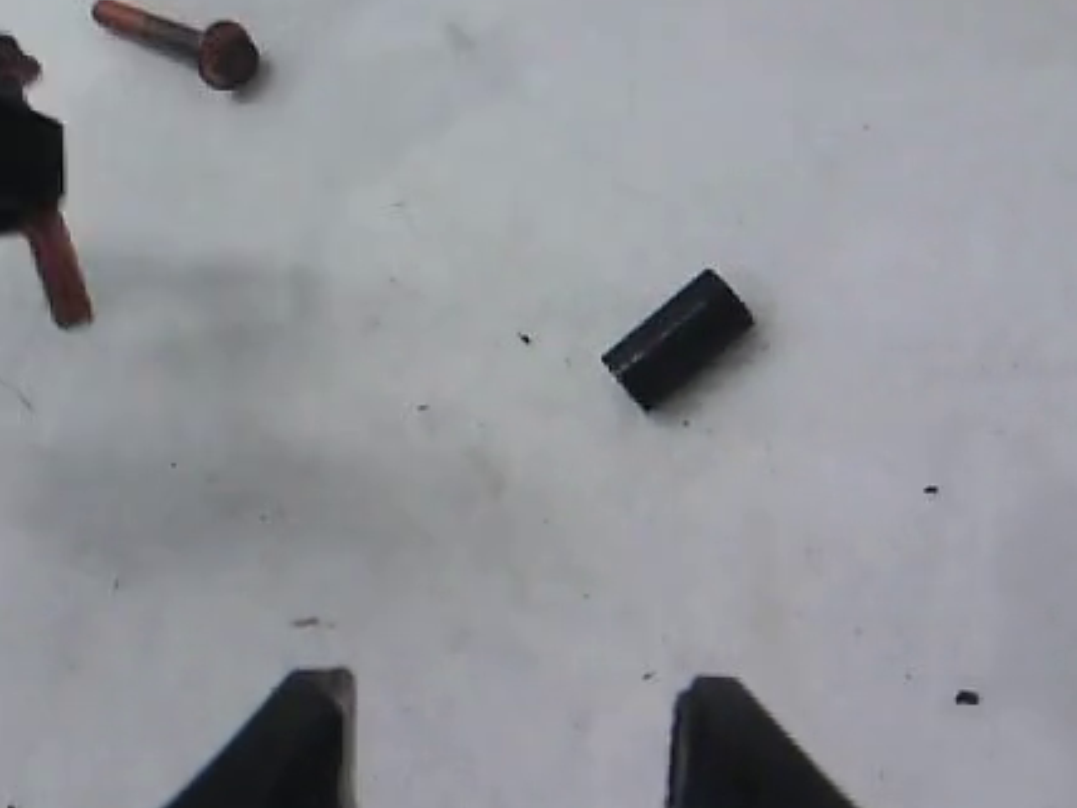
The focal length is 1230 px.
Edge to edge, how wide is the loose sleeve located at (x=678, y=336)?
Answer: 0.7 in.
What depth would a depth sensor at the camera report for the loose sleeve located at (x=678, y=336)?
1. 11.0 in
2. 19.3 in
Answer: 1. 11.0 in
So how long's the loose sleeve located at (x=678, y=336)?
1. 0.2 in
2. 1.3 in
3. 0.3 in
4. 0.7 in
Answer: 2. 1.3 in
